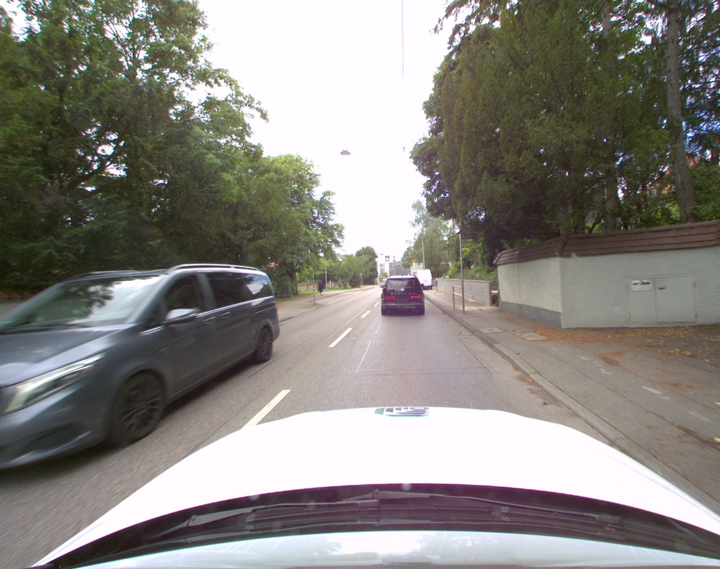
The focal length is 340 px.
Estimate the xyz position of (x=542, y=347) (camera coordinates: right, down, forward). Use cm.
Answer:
(339, 114, 585)

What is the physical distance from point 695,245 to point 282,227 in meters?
20.7

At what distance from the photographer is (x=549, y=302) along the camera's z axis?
8.33 meters

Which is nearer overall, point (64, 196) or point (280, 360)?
point (280, 360)

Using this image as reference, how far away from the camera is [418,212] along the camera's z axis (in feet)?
193

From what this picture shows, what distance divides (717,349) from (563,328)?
2762mm

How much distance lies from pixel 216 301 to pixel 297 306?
16.9 meters

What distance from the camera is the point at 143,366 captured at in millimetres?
3901

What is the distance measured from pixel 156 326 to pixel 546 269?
8.49 m

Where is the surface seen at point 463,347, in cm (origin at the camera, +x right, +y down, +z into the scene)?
(221, 130, 688)

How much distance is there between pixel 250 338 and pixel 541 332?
6208mm

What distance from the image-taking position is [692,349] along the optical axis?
15.9 ft

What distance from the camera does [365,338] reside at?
836 centimetres

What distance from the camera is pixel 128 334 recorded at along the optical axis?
4.01 meters

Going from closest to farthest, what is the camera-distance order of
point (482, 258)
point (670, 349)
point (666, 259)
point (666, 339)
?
point (670, 349)
point (666, 339)
point (666, 259)
point (482, 258)

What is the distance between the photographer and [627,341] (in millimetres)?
5626

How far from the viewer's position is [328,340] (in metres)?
8.17

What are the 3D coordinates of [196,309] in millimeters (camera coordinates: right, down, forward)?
(-2178, 327, 4840)

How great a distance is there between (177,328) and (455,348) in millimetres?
4933

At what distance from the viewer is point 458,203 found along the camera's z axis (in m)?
8.93

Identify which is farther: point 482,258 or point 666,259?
point 482,258

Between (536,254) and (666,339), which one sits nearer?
(666,339)

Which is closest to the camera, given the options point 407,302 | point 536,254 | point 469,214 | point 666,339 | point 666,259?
point 666,339
